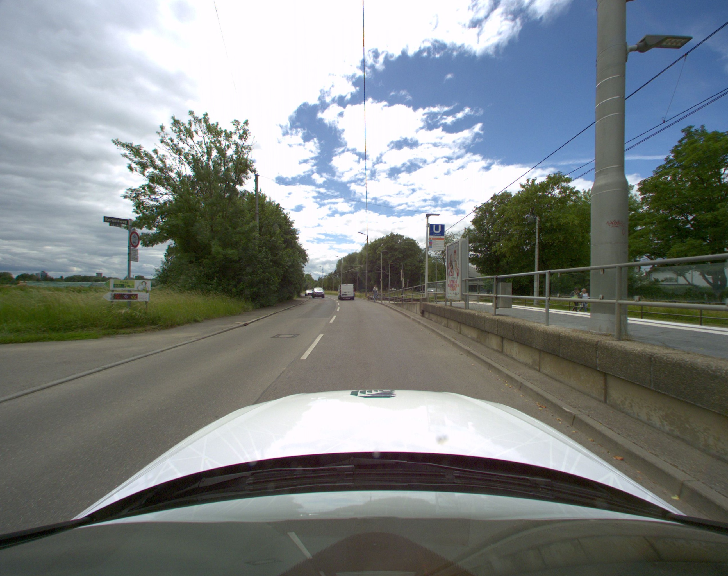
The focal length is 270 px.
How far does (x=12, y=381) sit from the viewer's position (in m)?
4.49

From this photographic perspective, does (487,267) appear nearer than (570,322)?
No

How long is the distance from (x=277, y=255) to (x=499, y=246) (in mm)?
26117

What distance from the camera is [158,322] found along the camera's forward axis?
9.73 m

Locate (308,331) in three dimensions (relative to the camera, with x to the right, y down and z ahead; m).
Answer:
(-2.13, 1.56, 9.52)

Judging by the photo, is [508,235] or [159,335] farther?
[508,235]

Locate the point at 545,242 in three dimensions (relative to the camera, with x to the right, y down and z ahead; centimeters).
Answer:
(1858, -459, 2866)

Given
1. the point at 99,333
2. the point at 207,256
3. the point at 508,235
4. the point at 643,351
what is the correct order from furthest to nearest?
the point at 508,235
the point at 207,256
the point at 99,333
the point at 643,351

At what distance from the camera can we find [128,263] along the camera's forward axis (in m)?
9.60

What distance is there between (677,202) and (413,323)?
2508 cm

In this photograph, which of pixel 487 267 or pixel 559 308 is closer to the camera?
pixel 559 308

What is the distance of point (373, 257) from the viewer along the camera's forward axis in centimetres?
7747

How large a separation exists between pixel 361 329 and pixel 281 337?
281 centimetres

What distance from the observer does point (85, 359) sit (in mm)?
5813

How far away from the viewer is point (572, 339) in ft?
11.6

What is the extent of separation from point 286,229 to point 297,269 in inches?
174

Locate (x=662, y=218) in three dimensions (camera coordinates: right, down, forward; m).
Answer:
(20.19, -4.62, 18.74)

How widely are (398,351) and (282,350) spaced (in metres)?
2.88

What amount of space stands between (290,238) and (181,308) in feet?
50.5

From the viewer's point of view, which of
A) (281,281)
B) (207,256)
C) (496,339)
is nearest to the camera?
(496,339)

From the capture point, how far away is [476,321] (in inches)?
260

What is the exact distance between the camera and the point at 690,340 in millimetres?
3111

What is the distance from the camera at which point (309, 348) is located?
273 inches
